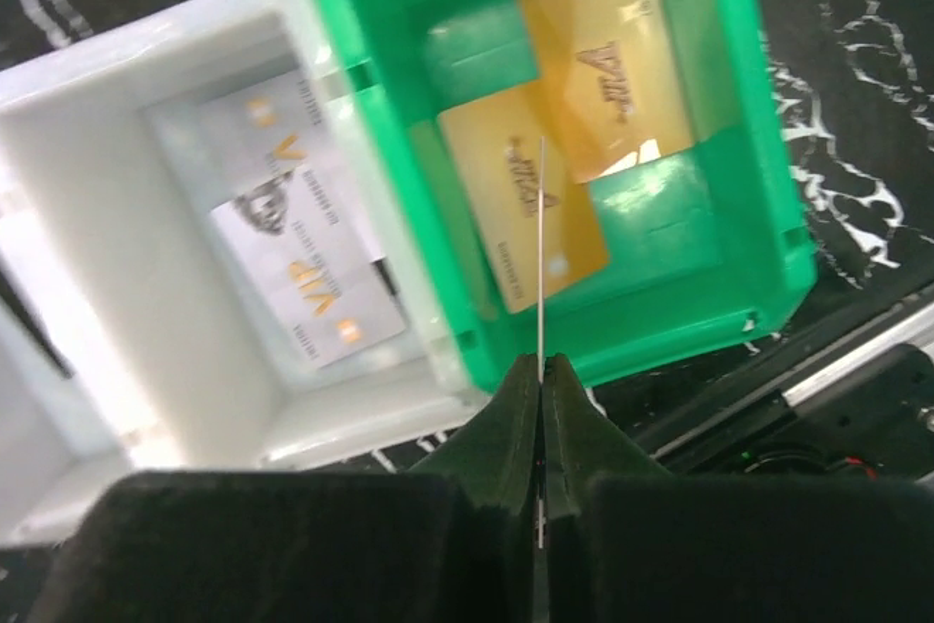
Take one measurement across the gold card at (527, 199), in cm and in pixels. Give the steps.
Physical span ≈ 8.6 cm
Edges: (491, 96), (560, 289)
Apparent span = √((560 − 491)² + (289 − 96)²) = 205 px
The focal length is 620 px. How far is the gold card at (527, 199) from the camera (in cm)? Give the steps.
Distance = focal length × physical span ÷ apparent span = 620 × 8.6 ÷ 205 = 26.0 cm
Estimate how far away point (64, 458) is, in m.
0.302
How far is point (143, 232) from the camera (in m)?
0.236
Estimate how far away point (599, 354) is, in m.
0.252
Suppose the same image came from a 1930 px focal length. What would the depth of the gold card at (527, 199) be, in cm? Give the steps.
Distance = focal length × physical span ÷ apparent span = 1930 × 8.6 ÷ 205 = 81.0 cm
